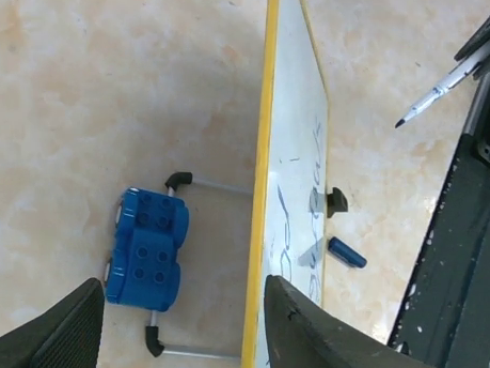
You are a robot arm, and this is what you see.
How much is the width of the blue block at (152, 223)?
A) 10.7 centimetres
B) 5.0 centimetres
B
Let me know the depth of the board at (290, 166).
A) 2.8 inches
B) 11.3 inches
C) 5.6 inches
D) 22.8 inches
B
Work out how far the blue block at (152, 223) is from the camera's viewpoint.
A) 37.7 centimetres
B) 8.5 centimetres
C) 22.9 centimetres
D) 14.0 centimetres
A
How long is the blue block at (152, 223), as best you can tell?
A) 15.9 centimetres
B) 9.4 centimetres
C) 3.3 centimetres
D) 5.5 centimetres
B
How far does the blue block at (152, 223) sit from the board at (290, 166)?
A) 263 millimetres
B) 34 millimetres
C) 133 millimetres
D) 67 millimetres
C
